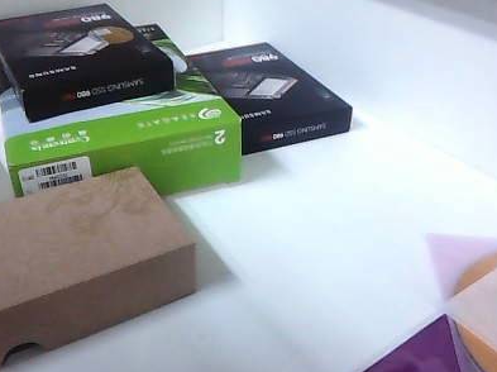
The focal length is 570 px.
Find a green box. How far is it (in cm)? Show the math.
Location: (181, 134)
Opposite edges: (2, 126), (224, 102)
Apparent span = √((224 − 2)² + (126 − 102)²) = 223 px
Physical span ≈ 14.1 cm
Depth = focal length × physical span ÷ apparent span = 570 × 14.1 ÷ 223 = 36.0 cm
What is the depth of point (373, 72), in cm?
43.7
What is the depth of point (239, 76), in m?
0.471
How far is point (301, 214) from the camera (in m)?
0.358
